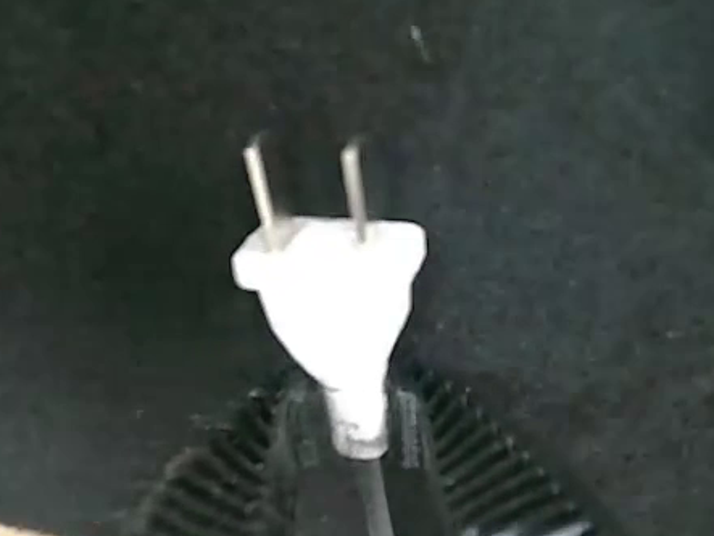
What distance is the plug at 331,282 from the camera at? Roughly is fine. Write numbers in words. Ten centimetres.
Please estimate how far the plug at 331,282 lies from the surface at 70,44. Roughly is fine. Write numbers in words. Four centimetres.
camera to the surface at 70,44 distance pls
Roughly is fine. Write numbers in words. Nine centimetres.
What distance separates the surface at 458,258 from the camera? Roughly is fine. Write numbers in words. Ten centimetres.
